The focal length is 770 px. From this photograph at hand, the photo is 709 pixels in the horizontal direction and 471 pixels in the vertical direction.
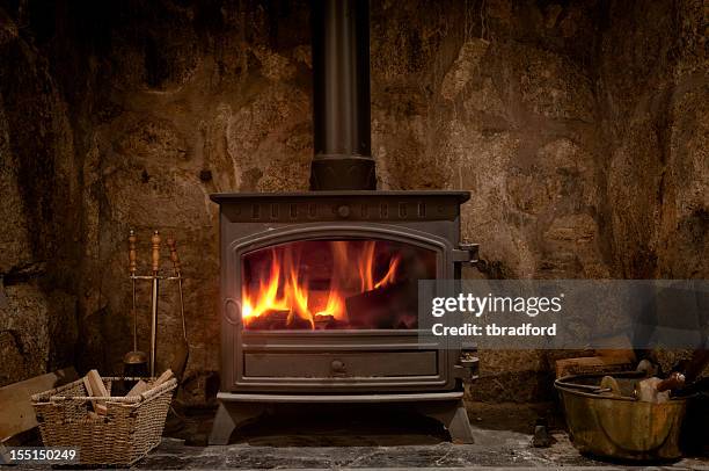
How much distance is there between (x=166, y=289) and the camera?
10.5ft

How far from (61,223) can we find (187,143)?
0.60 metres

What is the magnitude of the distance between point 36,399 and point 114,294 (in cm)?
91

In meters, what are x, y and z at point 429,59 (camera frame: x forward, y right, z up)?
(3.25, 0.32, 0.74)

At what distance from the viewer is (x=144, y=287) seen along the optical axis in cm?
321

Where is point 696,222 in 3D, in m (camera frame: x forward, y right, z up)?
(2.58, 1.15, 0.04)

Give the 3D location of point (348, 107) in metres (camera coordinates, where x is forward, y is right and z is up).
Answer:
(2.81, -0.02, 0.47)

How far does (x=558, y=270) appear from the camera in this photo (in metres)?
3.20

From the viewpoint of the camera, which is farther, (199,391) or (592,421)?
(199,391)

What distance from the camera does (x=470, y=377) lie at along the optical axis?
2.58m

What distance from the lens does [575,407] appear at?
238 cm

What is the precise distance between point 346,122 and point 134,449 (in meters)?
1.32

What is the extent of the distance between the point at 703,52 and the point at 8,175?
2.38 metres

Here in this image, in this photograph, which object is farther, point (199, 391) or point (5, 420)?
point (199, 391)

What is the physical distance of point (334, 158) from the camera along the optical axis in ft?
9.10

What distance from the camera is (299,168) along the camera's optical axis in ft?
10.6

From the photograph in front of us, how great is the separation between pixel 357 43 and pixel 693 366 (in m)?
1.59

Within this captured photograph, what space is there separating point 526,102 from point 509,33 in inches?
12.0

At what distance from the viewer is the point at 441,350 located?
2.56 metres

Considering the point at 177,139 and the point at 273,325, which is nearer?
the point at 273,325

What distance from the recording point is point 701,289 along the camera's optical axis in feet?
8.35
